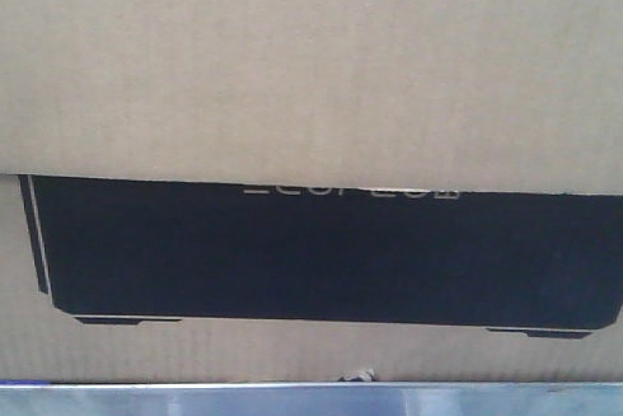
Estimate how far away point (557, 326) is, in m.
0.276
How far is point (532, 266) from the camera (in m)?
0.259
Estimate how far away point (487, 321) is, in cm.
27.6
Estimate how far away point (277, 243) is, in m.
0.254
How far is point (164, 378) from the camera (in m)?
0.293
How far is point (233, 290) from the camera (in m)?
0.267
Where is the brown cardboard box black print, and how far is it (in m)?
(155, 185), 0.240 m
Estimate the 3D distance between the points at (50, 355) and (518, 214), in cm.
21.2
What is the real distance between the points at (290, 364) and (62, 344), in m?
0.103
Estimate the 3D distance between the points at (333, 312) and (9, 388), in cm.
15.6
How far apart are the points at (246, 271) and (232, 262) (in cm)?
0.7
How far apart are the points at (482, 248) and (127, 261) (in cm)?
14.5
